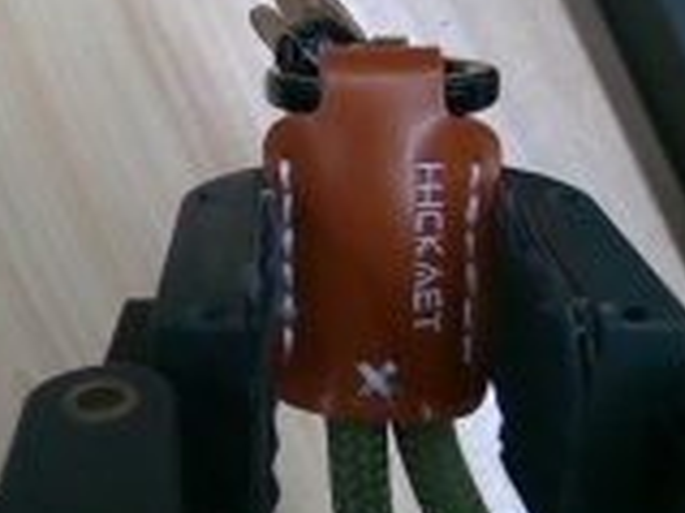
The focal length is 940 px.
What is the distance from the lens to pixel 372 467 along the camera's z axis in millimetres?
92

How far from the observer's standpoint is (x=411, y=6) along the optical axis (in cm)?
22.9

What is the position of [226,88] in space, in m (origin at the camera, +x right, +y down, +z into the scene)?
(-0.028, -0.041, 0.223)

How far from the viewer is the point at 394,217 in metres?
0.084

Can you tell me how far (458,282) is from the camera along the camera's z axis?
3.42 inches

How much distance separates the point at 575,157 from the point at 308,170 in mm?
158

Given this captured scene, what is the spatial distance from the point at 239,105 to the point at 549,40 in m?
0.078

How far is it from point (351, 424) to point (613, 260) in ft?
0.097

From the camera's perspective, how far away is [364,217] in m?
0.084

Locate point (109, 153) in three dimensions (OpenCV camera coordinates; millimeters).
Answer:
(-56, -25, 220)

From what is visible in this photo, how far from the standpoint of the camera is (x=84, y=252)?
0.717 feet

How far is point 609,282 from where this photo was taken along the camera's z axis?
0.251 ft

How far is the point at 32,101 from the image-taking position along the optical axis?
219 mm

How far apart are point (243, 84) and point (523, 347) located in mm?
155

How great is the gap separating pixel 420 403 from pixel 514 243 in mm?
17

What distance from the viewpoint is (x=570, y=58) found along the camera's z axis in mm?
231

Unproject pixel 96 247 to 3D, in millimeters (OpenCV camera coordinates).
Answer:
(-58, -2, 219)
